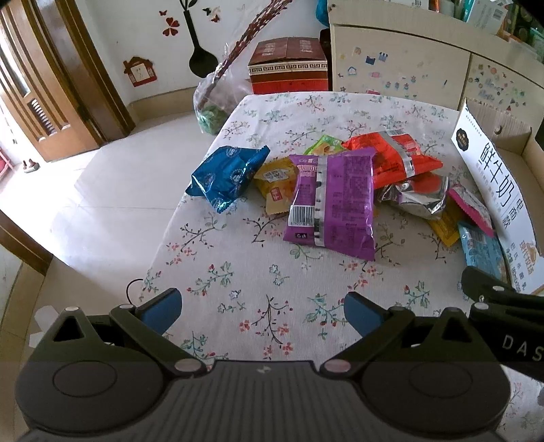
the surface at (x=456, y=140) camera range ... 28 centimeters
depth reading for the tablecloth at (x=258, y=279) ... 24 centimeters
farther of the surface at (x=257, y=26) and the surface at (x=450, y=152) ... the surface at (x=257, y=26)
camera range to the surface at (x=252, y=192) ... 30 centimeters
